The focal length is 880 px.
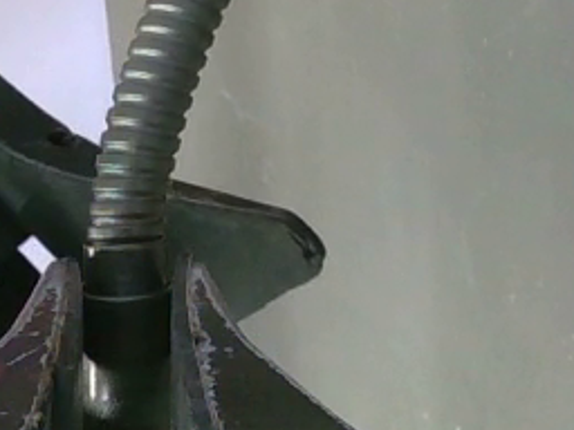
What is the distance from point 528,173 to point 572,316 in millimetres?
47

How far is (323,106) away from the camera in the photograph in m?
0.41

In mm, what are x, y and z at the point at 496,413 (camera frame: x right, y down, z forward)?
(75, 71, 337)

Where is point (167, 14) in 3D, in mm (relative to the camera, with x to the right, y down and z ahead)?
(-19, -32, 136)

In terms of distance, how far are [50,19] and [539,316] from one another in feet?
1.79

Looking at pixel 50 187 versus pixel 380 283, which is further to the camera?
pixel 380 283

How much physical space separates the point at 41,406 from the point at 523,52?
23.6cm

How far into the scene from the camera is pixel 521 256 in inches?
12.09

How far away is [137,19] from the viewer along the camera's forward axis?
0.63 metres

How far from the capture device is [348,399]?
1.439 feet

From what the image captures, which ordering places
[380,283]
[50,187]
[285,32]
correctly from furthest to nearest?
1. [285,32]
2. [380,283]
3. [50,187]

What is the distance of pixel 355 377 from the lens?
430 mm

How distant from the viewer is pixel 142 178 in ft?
0.46

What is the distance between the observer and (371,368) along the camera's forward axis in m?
0.41

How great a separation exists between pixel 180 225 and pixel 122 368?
0.185 feet

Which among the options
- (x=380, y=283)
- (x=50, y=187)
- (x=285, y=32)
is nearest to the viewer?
(x=50, y=187)

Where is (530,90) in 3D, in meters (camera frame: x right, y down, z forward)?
(0.076, -0.040, 0.289)

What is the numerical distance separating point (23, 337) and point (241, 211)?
8.5 cm

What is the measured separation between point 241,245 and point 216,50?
1.101 feet

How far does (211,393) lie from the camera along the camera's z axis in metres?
0.09

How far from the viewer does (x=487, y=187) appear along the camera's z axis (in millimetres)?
315
